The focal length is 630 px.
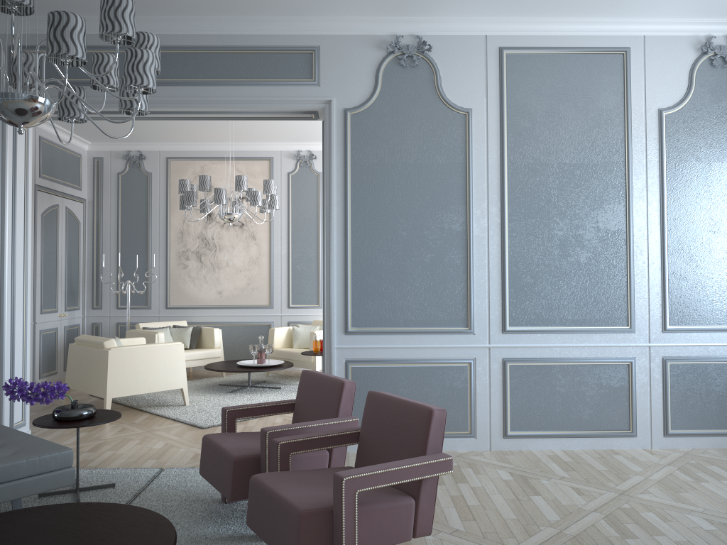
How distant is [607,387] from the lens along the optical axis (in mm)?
4011

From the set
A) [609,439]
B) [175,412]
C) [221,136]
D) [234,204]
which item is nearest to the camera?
[609,439]

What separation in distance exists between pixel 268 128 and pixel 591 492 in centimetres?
502

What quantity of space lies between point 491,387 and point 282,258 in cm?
414

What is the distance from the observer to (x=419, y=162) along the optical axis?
4029 mm

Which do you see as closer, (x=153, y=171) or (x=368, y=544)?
(x=368, y=544)

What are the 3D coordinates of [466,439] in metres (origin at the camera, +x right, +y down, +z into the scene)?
(0.65, 1.13, 3.98)

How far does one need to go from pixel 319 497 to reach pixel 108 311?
6.20m

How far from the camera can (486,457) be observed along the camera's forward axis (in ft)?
12.6

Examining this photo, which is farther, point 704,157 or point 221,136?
point 221,136

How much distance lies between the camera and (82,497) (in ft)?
10.3

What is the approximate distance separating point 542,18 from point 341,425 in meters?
2.85

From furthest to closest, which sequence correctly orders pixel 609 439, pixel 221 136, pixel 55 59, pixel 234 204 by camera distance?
1. pixel 221 136
2. pixel 234 204
3. pixel 609 439
4. pixel 55 59

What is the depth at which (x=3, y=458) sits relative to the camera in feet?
8.41

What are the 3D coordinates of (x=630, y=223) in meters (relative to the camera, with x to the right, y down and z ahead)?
(1.71, -0.24, 4.03)

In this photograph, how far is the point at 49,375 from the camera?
664 centimetres

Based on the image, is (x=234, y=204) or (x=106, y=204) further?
(x=106, y=204)

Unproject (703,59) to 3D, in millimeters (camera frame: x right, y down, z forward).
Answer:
(2204, -1310, 4076)

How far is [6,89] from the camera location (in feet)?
7.30

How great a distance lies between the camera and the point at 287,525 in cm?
204

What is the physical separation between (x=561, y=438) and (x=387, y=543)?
2.20 m

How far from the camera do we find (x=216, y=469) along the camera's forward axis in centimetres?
275

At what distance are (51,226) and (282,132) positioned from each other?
8.79 ft
